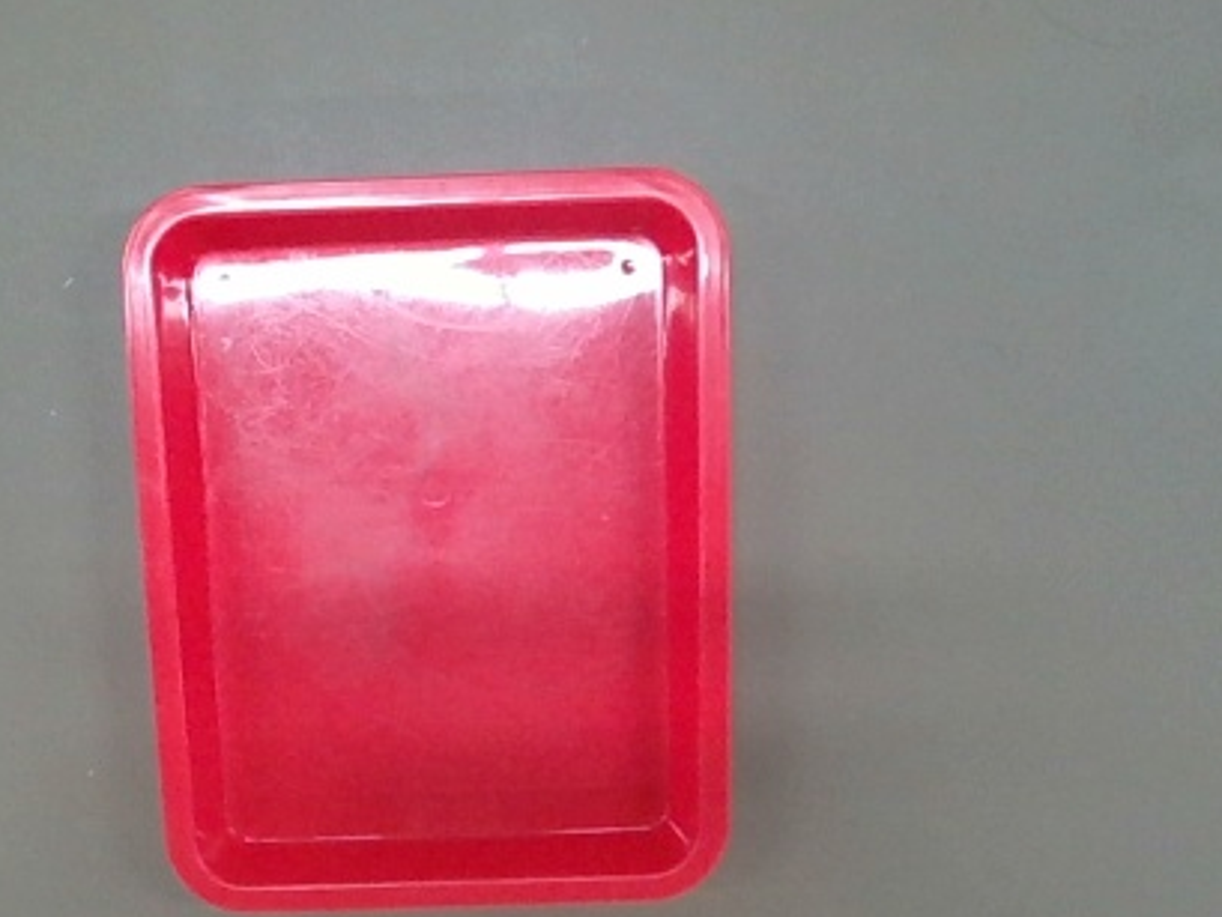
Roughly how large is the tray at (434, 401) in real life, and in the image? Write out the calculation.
Actual size ≈ 32.9 cm
Edge pixels: (423, 179), (445, 905)
Size in the image = √((445 - 423)² + (905 - 179)²) = 726 px
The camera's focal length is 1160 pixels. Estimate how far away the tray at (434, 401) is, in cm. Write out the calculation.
Distance from the camera = focal length · actual size / size in the image = 1160 · 32.9 / 726 = 52.6 cm
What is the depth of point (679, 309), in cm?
51.8
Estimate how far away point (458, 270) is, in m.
0.529
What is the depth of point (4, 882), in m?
0.579
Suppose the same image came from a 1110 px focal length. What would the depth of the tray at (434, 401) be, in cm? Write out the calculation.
Distance from the camera = focal length · actual size / size in the image = 1110 · 32.9 / 726 = 50.3 cm
